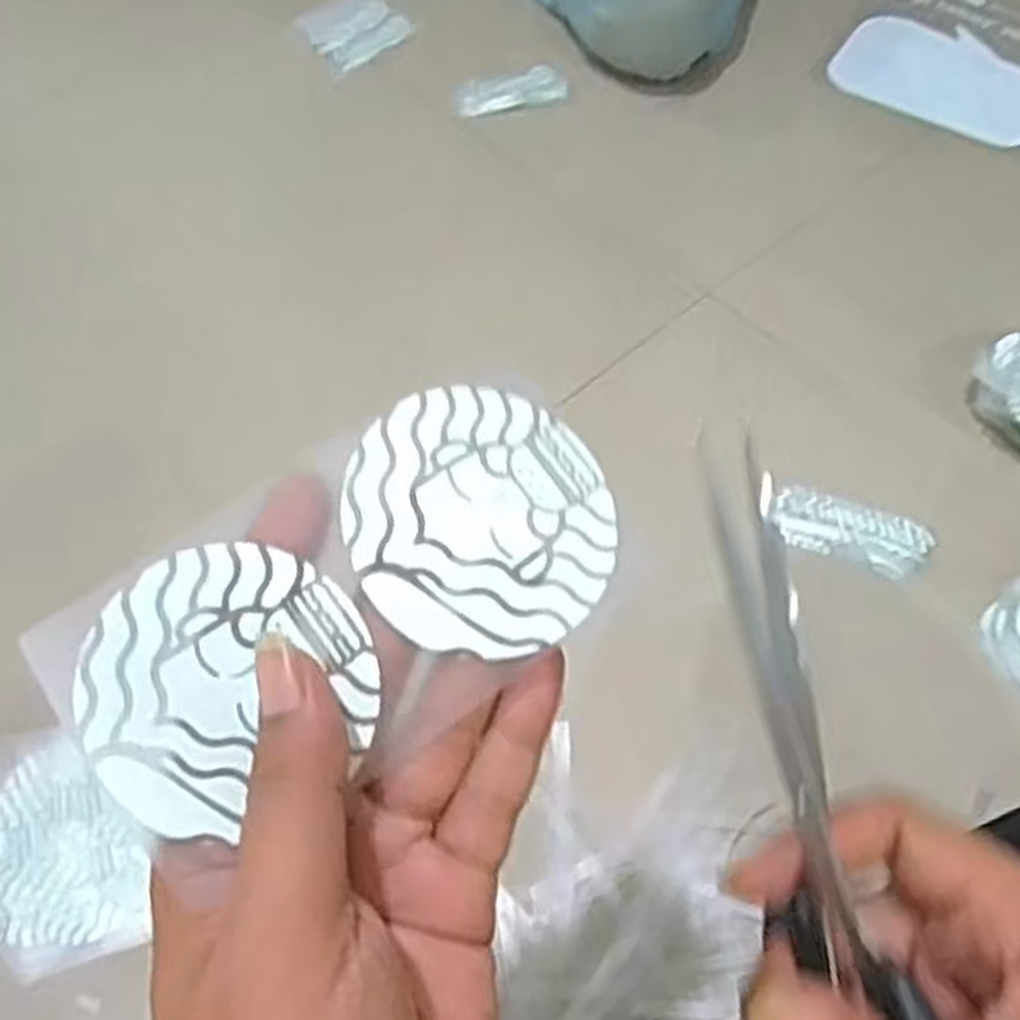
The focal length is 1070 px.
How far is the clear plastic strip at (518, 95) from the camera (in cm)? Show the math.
Edge pixels: (455, 105), (567, 80)
Actual size ≈ 10.9 cm
Apparent size = √((567 − 455)² + (105 − 80)²) = 115 px
Depth = focal length × actual size ÷ apparent size = 1070 × 10.9 ÷ 115 = 101.4 cm
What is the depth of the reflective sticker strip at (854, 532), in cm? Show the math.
Edge pixels: (772, 507), (930, 557)
Actual size ≈ 11.4 cm
Apparent size = √((930 − 772)² + (557 − 507)²) = 166 px
Depth = focal length × actual size ÷ apparent size = 1070 × 11.4 ÷ 166 = 73.5 cm
